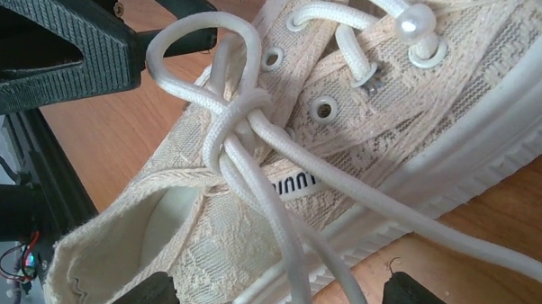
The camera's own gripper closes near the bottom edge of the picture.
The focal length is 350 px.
Q1. how far left or right do the fingers have to go to be in line with the shoe
No need to be exact.
A1. Right: 17 mm.

Q2. how far in front of the tool tip is the knot, along the approach
(A) 17 mm
(B) 35 mm
A2. (A)

Q3. What left-right and up-down translation of the end effector aligns it with the knot, leaving depth alone?
(A) left: 13 mm, then down: 42 mm
(B) left: 13 mm, then up: 42 mm
A3. (B)

Q4. How much more forward travel do the fingers need to be level with the sole? No need to be exact.
A4. 12 mm.

Q5. Along the tool's pointing axis, how far past the tip is the shoe?
(A) 23 mm
(B) 12 mm
A5. (A)

Q6. Does the sole appear on the left or right relative to the tool tip?
(A) left
(B) right
A6. (B)

